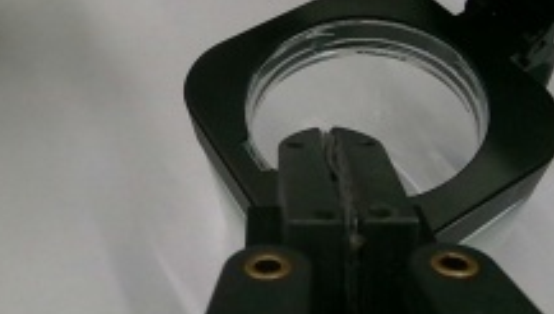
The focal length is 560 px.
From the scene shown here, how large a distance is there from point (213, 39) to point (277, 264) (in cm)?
20.4

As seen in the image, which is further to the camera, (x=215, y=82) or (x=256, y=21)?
(x=256, y=21)

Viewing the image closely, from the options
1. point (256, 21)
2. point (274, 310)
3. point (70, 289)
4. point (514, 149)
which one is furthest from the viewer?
point (256, 21)

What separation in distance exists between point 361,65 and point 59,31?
17.7cm

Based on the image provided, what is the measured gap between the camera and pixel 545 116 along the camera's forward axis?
0.124 metres

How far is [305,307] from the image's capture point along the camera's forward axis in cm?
6.4

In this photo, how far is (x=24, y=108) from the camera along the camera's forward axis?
24.3 centimetres

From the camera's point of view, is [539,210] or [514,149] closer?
[514,149]

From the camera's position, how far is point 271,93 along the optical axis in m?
0.151

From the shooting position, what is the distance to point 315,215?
0.080 metres

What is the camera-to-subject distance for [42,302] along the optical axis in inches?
7.55

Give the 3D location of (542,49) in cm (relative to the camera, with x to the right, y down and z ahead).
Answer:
(6.8, -2.8, 14.1)

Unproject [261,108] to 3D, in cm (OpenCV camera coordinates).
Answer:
(-0.4, -1.3, 14.6)

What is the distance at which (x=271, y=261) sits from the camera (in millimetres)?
74

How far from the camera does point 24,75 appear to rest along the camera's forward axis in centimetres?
25.5

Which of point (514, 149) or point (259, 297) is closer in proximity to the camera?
point (259, 297)

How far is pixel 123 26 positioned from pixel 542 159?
212 mm

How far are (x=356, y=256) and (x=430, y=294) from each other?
0.047ft

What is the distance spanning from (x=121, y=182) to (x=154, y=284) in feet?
0.152

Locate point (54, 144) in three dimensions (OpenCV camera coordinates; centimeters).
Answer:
(-9.3, -0.5, 23.1)

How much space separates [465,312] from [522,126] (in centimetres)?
7.4

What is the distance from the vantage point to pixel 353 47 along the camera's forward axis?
153 mm

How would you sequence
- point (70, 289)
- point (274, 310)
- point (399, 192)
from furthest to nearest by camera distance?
point (70, 289)
point (399, 192)
point (274, 310)
